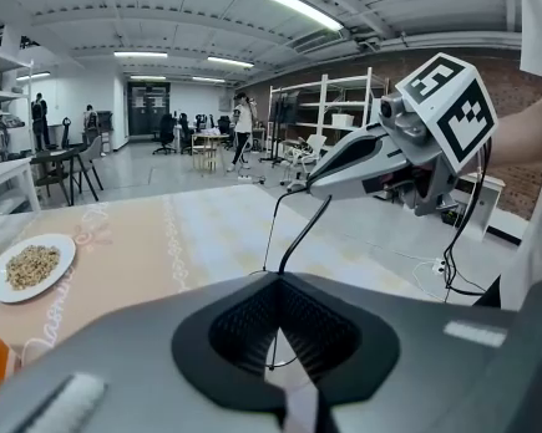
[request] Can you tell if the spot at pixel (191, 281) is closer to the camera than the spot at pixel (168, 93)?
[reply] yes
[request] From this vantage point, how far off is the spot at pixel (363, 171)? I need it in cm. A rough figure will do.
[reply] 16 centimeters
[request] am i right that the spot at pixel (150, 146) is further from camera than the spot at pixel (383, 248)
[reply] yes
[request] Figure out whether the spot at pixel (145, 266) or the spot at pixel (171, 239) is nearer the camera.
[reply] the spot at pixel (145, 266)
